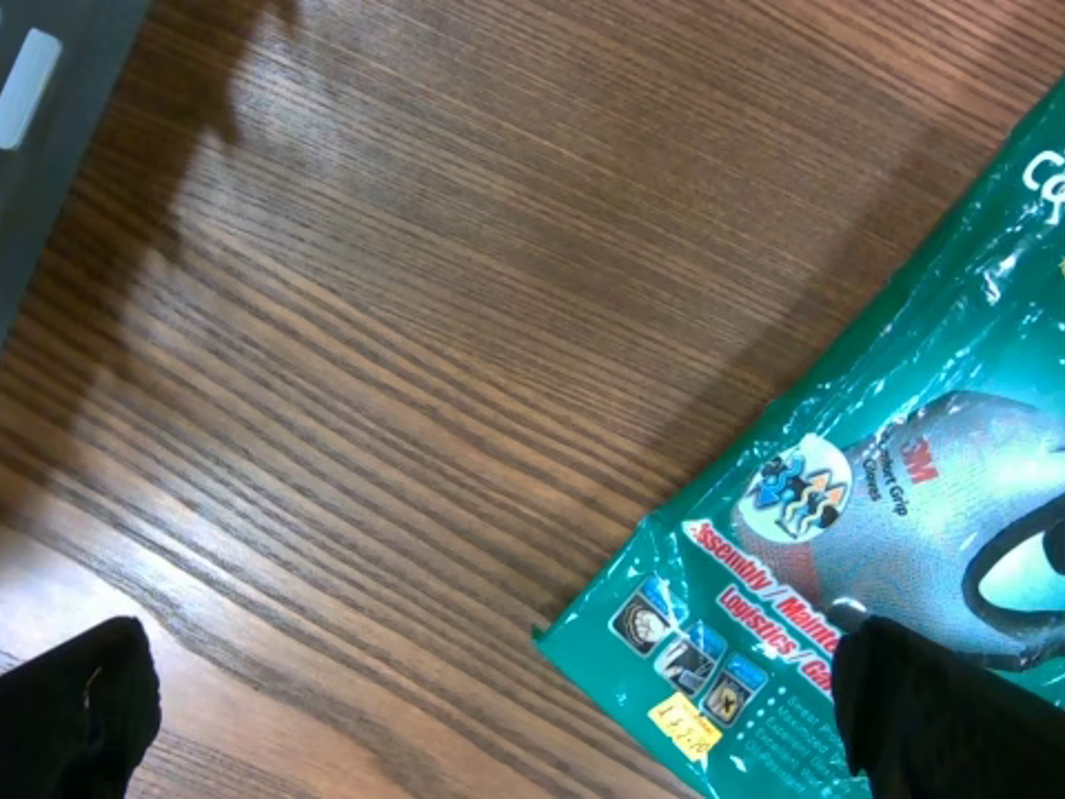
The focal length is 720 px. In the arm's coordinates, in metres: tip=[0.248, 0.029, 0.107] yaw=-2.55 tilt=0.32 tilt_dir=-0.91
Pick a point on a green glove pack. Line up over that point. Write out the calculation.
Green glove pack: pixel (959, 491)
Where the gripper would land: (514, 460)
Gap right in the image ≈ 0.123 m
Gap up in the image ≈ -0.004 m
Image right, in the arm's axes = (cos(yaw), sin(yaw)) = (cos(-2.55), sin(-2.55)) = (-0.830, -0.558)
Image up, in the arm's axes = (-sin(yaw), cos(yaw)) = (0.558, -0.830)
Move = gap right × image right + gap up × image up = 0.123 × (-0.830, -0.558) + (-0.004) × (0.558, -0.830) = (-0.104, -0.065) m
New position = tip + move = (0.248, 0.029) + (-0.104, -0.065) = (0.144, -0.036) m
Length of the move = √((-0.104)² + (-0.065)²) = 0.123 m
Lined up to begin with (within 0.02 m)? 0.123 ≥ 0.02, so no
